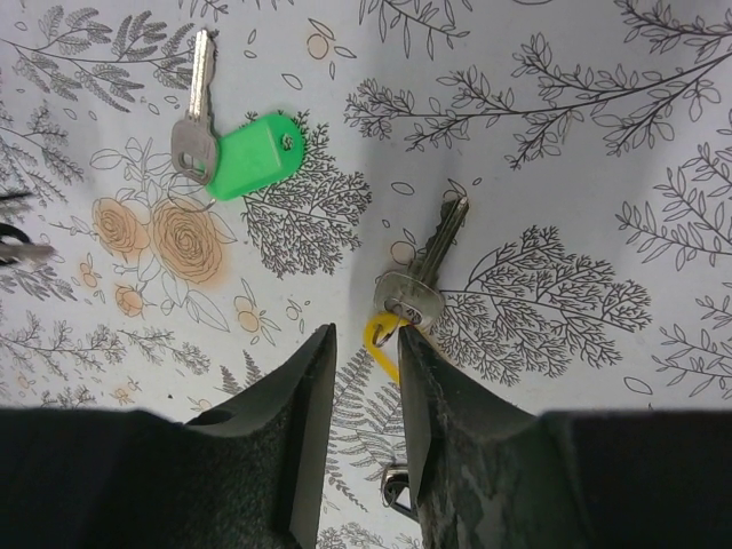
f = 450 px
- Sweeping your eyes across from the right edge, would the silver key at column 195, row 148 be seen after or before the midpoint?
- after
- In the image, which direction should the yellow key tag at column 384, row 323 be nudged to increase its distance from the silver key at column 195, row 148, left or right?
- right
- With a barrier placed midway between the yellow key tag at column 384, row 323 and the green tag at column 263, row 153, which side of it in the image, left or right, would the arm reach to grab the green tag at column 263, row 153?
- left
